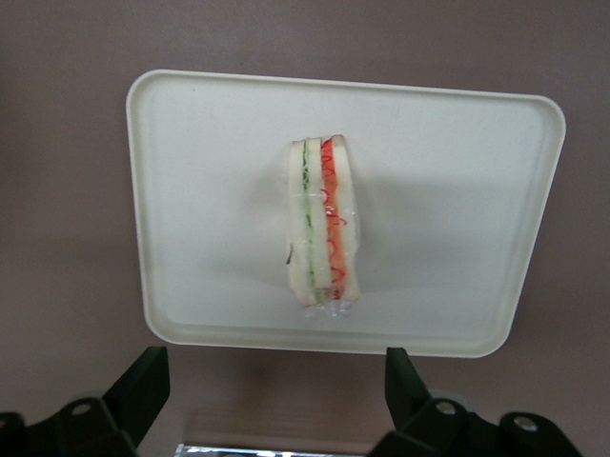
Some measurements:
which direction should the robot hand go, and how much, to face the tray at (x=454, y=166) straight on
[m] In the wrist camera view, aligning the jaws with the tray takes a move of 0.146 m right and 0.084 m up.
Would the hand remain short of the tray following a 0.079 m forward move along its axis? yep
